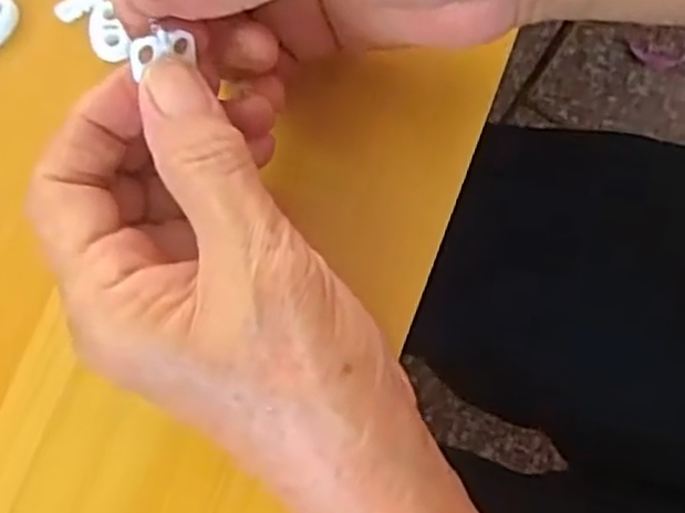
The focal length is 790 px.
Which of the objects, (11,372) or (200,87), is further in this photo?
(11,372)

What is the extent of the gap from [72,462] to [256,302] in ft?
0.360

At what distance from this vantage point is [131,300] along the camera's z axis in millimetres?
194

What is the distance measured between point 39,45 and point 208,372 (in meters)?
0.158

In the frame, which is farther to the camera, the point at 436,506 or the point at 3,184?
the point at 3,184

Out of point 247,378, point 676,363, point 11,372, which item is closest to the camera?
point 247,378

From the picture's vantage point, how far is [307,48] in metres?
0.269

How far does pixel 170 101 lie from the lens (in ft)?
0.671

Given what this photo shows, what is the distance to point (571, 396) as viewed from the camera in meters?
0.408

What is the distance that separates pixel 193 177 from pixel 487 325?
26.1 centimetres

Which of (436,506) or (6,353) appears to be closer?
(436,506)

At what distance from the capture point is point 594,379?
1.338 feet

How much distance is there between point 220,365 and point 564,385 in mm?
266

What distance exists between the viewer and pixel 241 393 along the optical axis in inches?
7.57

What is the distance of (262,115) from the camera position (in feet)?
0.757

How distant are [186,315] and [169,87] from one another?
0.059 metres

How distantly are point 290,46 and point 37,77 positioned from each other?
9.3 centimetres

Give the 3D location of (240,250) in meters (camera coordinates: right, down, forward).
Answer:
(-0.024, -0.001, 0.190)

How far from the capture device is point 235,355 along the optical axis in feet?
0.625

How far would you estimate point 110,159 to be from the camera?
21.2cm

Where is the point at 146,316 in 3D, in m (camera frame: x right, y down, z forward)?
(-0.048, 0.015, 0.193)

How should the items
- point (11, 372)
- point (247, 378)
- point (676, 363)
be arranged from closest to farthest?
1. point (247, 378)
2. point (11, 372)
3. point (676, 363)

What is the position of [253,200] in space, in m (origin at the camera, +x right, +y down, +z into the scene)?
(-0.022, -0.014, 0.197)
